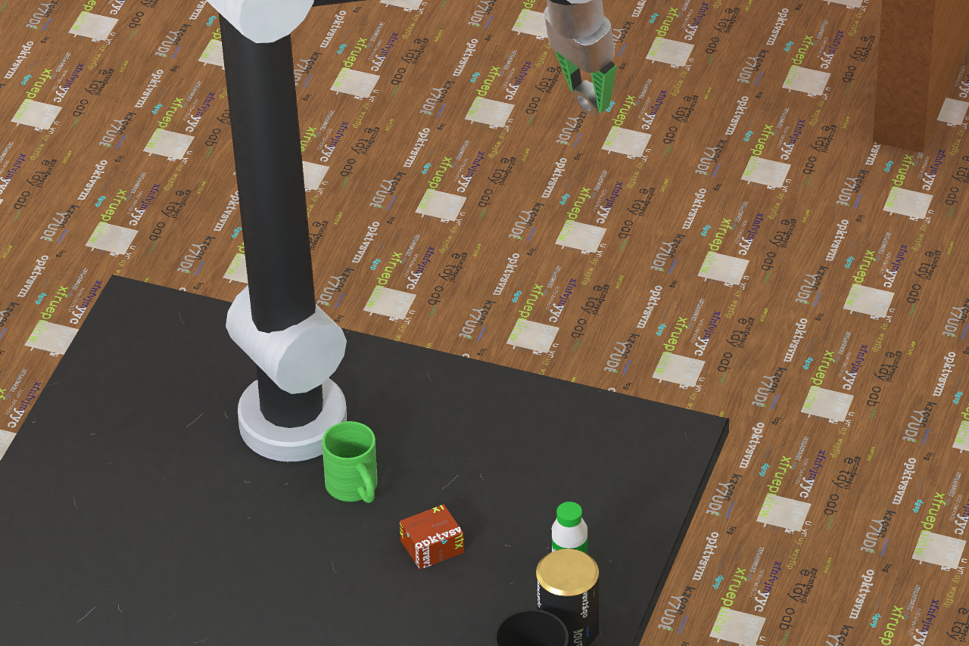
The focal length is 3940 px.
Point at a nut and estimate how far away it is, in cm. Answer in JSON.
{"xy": [586, 97], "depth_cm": 493.3}
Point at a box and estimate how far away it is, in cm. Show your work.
Position in the image: (431, 536)
Opposite edges: (405, 547), (458, 526)
Span in pixels = √((458 - 405)² + (547 - 526)²) = 57 px
Real span ≈ 7.0 cm
Depth = focal length × real span / span in pixels = 3940 × 7.0 / 57 = 483.9 cm
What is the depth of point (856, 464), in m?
6.121
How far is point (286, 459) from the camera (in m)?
4.916
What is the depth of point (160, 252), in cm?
649.6
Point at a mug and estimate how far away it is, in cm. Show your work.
Position in the image: (350, 461)
Opposite edges: (347, 421), (352, 500)
Span in pixels = √((352 - 347)² + (500 - 421)²) = 79 px
Real span ≈ 9.8 cm
Depth = focal length × real span / span in pixels = 3940 × 9.8 / 79 = 488.8 cm
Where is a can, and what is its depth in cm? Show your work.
Position in the image: (570, 593)
Opposite edges: (537, 597), (598, 597)
Span in pixels = 598 - 537 = 61 px
Real span ≈ 7.2 cm
Depth = focal length × real span / span in pixels = 3940 × 7.2 / 61 = 465.0 cm
